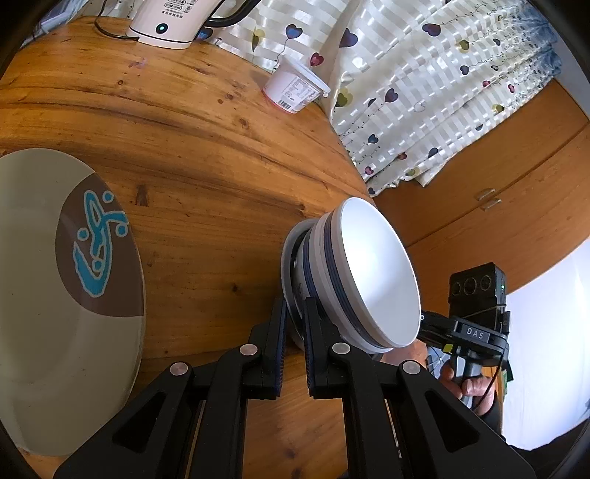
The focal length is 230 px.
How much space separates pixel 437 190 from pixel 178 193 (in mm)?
1084

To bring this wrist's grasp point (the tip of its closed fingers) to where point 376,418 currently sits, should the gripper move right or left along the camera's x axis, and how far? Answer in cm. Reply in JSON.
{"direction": "right", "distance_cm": 2.3}

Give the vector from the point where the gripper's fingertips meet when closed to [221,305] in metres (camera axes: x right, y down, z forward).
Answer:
(-0.048, 0.005, 0.013)

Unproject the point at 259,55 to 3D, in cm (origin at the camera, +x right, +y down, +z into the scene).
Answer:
(-9.3, -52.4, 45.0)

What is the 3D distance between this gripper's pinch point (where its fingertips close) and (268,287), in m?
0.05

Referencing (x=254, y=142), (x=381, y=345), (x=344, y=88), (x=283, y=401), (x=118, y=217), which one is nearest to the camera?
(x=118, y=217)

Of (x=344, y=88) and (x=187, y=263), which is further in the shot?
(x=344, y=88)

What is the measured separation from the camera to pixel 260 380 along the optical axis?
67 millimetres

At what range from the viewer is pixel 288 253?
0.14 m

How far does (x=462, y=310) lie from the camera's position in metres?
0.22

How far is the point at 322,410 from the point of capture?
15.3cm

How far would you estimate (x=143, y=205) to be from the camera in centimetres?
13.1

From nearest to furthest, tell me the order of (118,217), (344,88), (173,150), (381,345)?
1. (118,217)
2. (381,345)
3. (173,150)
4. (344,88)

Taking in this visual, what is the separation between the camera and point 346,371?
0.228 ft

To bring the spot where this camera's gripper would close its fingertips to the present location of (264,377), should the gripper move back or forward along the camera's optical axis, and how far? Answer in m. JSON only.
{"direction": "back", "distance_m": 0.063}

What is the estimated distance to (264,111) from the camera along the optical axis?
32.5 centimetres

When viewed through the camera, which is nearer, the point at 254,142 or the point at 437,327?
the point at 437,327

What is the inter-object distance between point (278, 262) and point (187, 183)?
10.3 cm

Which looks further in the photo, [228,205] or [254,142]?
[254,142]

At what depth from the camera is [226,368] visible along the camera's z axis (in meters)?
0.07

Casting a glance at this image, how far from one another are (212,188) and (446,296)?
103.3cm

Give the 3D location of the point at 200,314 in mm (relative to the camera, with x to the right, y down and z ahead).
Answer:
(-59, 43, 131)

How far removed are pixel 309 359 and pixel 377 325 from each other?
0.165ft

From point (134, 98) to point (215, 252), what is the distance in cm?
19.3

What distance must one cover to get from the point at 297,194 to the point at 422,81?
83.2 cm

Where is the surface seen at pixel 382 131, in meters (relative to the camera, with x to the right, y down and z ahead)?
(0.385, -0.500, 0.835)

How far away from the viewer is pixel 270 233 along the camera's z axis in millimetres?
207
